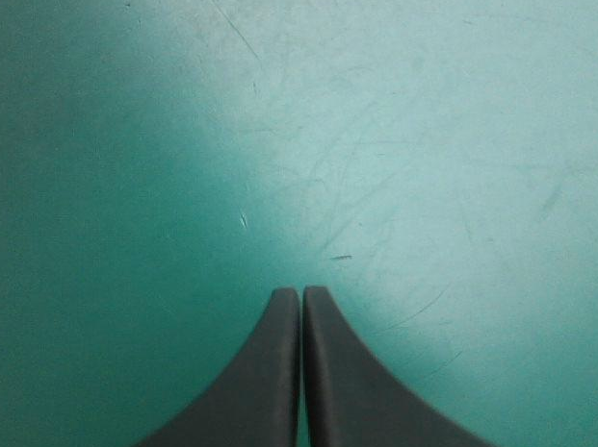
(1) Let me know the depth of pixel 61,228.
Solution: 24.2 cm.
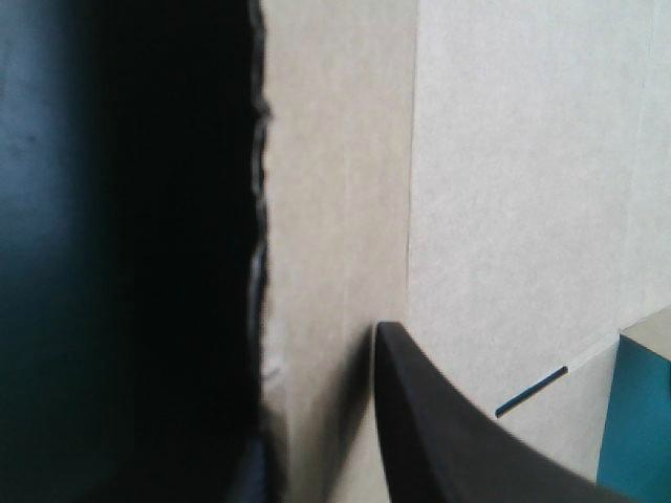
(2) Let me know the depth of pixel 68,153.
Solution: 10.0 cm.
